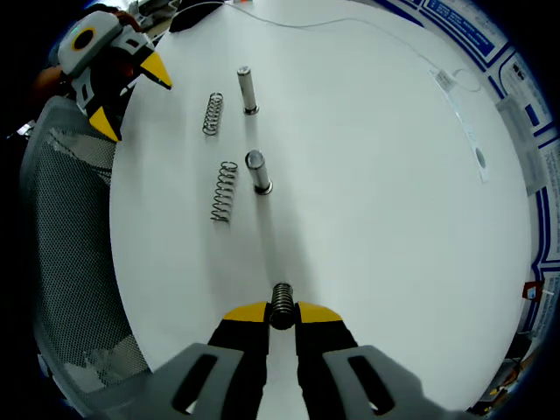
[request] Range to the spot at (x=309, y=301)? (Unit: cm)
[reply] 14.8 centimeters
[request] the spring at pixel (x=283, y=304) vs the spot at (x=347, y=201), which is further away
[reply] the spot at (x=347, y=201)
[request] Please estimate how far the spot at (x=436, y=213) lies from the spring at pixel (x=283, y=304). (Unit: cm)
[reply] 19.4 centimeters
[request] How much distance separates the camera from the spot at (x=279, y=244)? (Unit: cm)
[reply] 15.4 centimeters
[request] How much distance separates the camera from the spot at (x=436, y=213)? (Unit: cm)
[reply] 15.9 centimeters
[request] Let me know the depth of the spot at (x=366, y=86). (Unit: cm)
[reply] 18.0 centimeters
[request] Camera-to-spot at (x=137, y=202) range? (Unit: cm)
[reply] 15.7 centimeters
